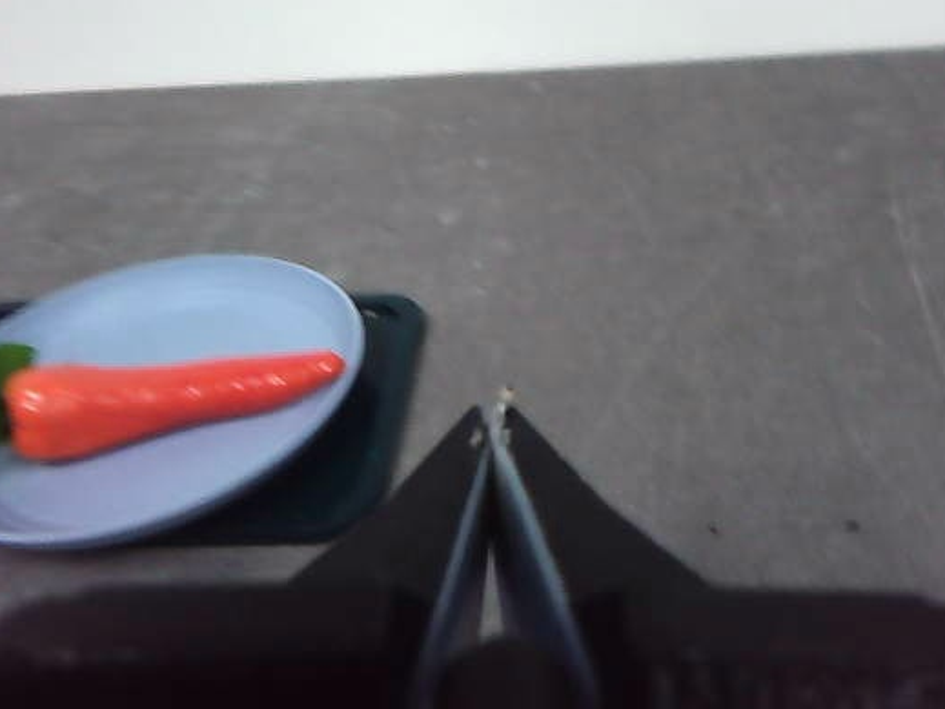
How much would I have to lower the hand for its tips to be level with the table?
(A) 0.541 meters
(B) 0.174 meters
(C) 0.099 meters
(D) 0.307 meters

B

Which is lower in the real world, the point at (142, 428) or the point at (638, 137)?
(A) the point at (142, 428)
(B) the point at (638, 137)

B

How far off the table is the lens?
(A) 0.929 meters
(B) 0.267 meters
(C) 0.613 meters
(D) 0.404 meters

B

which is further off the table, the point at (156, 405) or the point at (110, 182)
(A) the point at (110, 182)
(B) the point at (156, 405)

B

